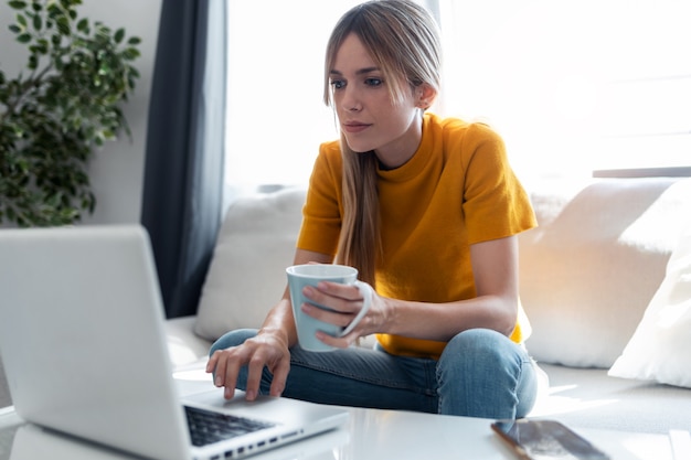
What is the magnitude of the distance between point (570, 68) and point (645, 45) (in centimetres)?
21

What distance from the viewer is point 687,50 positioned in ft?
7.29

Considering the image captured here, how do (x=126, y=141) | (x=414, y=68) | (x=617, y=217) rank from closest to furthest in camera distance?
1. (x=414, y=68)
2. (x=617, y=217)
3. (x=126, y=141)

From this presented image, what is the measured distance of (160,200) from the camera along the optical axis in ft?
9.19

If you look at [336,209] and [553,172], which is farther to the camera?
[553,172]

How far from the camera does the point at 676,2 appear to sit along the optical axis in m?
2.22

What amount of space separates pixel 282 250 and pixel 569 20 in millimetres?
1053

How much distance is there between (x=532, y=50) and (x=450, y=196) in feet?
3.27

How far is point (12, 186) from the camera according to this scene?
2.82 m

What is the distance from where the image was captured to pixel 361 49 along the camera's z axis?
1493mm

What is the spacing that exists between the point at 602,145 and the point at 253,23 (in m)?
1.24

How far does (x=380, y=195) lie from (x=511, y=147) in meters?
0.83

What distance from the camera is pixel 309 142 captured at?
2689 mm

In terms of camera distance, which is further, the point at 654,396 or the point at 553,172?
the point at 553,172

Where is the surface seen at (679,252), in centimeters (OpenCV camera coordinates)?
(73, 5, 177)

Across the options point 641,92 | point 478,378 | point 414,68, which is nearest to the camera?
point 478,378

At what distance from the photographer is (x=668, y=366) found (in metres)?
1.66

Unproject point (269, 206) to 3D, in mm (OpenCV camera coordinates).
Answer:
(-227, -69, 2428)

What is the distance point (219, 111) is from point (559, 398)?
5.07ft

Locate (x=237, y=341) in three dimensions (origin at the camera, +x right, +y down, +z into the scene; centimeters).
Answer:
(-18, 19, 137)

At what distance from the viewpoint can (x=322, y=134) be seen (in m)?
2.67

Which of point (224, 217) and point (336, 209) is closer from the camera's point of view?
point (336, 209)

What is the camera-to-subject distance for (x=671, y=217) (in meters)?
1.88
